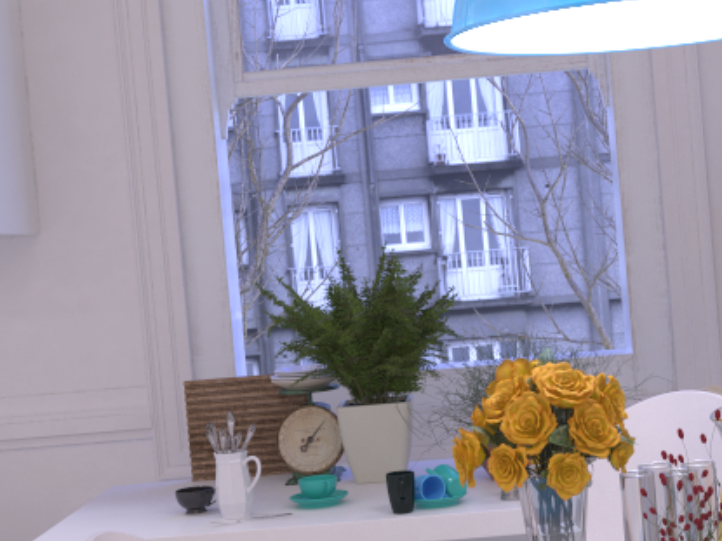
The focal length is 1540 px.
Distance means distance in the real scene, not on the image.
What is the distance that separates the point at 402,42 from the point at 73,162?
0.90 meters

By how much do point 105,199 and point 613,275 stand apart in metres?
3.72

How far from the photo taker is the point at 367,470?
3363 mm

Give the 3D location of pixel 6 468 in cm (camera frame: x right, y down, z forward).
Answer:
(-91, 51, 400)

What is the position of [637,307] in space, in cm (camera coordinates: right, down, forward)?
(71, 9, 392)

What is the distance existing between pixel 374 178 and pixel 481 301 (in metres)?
0.77

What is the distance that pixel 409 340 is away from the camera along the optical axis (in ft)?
11.0

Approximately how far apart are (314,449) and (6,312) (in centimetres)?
100

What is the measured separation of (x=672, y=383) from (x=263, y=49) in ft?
4.52

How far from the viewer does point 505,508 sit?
291 cm

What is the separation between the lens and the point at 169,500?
3399 millimetres

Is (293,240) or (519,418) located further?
(293,240)

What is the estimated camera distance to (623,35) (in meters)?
2.41

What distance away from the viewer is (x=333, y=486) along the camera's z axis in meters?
3.13

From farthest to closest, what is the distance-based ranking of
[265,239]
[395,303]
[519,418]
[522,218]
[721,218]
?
[522,218]
[265,239]
[721,218]
[395,303]
[519,418]

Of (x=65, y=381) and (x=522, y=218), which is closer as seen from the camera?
(x=65, y=381)

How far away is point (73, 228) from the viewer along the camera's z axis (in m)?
3.98

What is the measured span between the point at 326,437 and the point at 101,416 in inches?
29.6

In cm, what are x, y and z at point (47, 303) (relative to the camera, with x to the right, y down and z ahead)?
(-80, 8, 399)

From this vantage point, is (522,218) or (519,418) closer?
(519,418)

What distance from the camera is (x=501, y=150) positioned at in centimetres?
722

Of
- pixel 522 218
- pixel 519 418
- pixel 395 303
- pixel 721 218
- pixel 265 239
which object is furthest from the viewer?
pixel 522 218

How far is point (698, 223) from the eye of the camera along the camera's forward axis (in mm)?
3854
